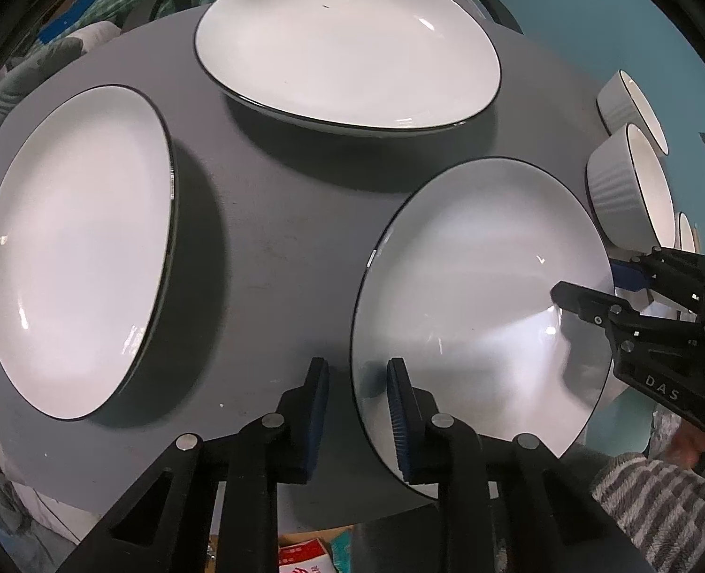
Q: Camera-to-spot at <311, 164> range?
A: ~142 mm.
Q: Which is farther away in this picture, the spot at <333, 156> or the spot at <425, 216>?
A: The spot at <333, 156>.
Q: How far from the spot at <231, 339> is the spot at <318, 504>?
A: ~108 mm.
